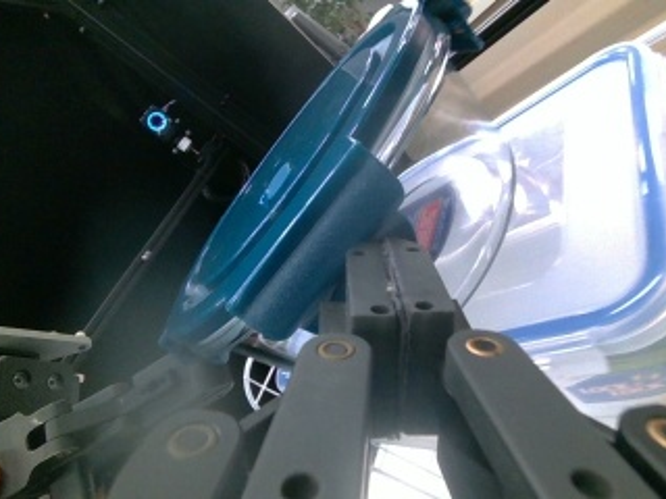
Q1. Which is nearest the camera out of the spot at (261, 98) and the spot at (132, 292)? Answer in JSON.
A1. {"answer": "spot at (132, 292)"}

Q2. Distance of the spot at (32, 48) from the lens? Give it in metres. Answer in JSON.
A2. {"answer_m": 1.29}

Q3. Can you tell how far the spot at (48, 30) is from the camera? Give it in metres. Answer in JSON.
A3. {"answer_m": 1.33}

